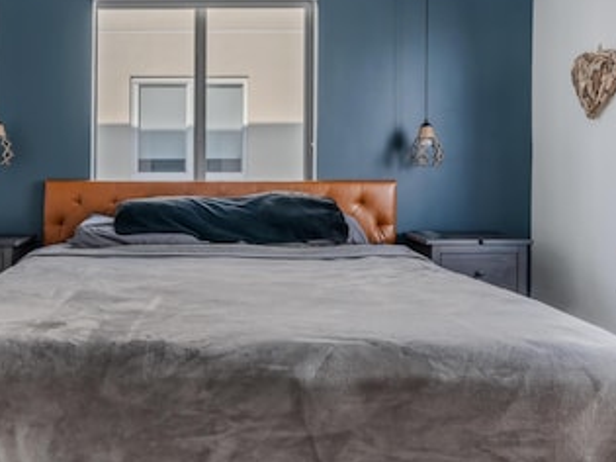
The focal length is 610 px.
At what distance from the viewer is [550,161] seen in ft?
12.2

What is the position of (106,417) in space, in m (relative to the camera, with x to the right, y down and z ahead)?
(-0.45, 0.41, 1.35)

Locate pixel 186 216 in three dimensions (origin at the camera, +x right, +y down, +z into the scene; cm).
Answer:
(-63, -8, 308)

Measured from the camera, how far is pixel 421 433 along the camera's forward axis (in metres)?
1.42

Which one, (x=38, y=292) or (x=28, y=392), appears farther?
(x=38, y=292)

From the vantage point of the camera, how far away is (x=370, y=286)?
218 centimetres

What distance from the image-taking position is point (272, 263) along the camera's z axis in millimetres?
2598

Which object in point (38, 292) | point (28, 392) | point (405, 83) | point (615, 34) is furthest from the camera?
point (405, 83)

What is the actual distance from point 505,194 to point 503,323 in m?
2.37

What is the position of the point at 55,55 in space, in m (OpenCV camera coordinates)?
(-1.52, -1.05, 3.43)

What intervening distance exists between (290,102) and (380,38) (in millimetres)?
671

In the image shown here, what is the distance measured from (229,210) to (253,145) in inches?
30.4

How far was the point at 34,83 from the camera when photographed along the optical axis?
3425 mm

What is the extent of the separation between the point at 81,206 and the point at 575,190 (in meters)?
2.79

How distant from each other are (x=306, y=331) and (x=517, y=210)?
270cm

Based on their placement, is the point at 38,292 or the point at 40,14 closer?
the point at 38,292

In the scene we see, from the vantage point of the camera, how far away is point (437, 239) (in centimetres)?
342

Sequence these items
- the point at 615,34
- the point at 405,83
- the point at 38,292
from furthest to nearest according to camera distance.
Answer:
1. the point at 405,83
2. the point at 615,34
3. the point at 38,292

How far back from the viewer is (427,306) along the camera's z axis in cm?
188

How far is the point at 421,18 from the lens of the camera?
3.68 meters

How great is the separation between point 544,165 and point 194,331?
2877mm

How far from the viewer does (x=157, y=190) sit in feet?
11.4

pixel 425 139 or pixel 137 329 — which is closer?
pixel 137 329
